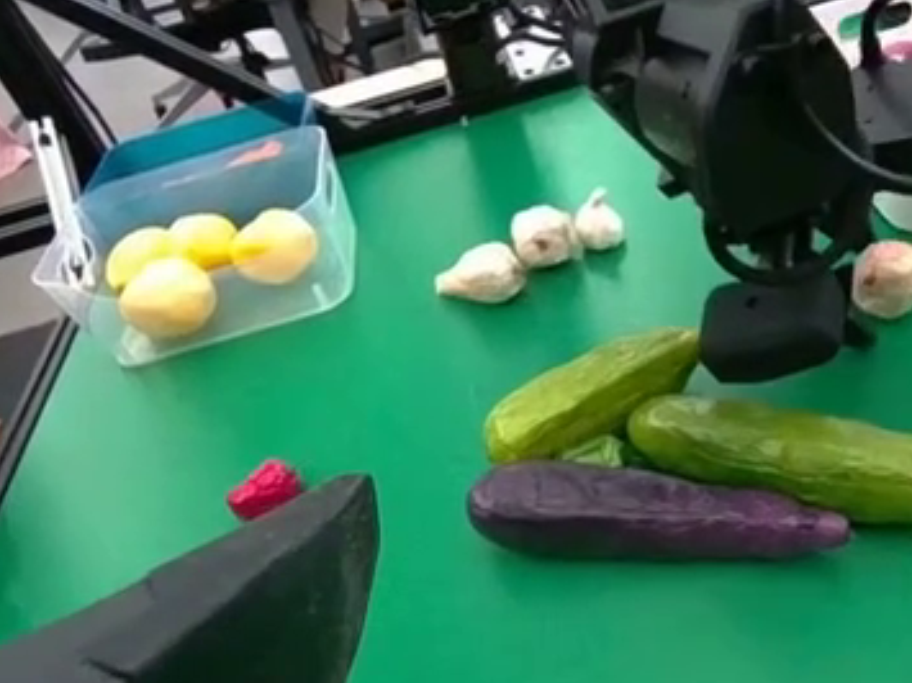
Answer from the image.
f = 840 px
Prompt: In a horizontally flipped copy of this photo, is the cucumber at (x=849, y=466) to the right or left of the purple eggplant?
Response: left

Prompt: Going to the cucumber after the purple eggplant, would the gripper head right or left?
Response: right

